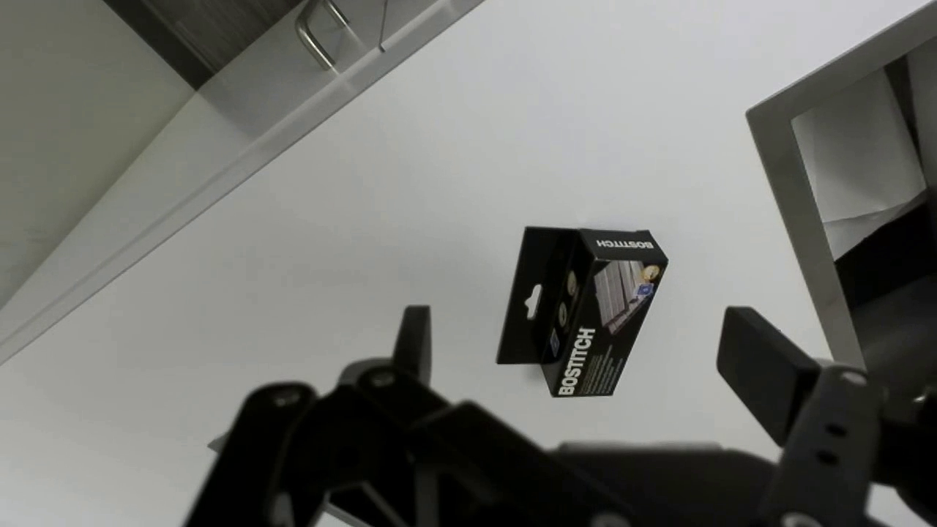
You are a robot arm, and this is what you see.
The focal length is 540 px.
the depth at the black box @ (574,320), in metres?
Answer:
0.303
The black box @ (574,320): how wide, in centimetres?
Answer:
7.7
